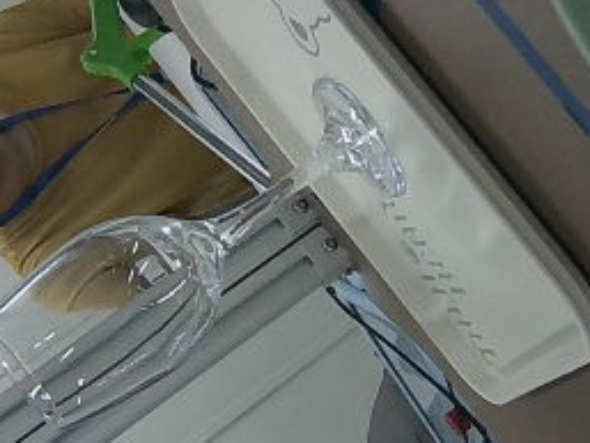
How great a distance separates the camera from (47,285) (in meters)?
0.487

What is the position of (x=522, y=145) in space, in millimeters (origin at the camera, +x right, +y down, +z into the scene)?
(82, -27, 381)

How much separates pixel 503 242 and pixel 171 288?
15.3cm

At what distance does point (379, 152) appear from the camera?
0.515 m

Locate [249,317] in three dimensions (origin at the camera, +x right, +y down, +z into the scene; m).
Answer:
(-0.029, 0.063, 0.698)

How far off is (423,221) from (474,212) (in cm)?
7.4

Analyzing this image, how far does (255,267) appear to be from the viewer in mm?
704

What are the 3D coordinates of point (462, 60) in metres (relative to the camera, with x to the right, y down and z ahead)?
(0.060, -0.058, 0.380)

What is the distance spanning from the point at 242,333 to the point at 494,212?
1.059 ft

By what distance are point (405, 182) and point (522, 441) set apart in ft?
0.722

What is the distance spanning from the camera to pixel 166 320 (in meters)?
0.496

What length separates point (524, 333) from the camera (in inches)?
19.74

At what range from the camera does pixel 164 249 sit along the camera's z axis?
1.619 ft

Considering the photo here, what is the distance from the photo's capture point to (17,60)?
1.669 meters

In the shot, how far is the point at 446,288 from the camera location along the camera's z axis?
56.9cm

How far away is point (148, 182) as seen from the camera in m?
1.639
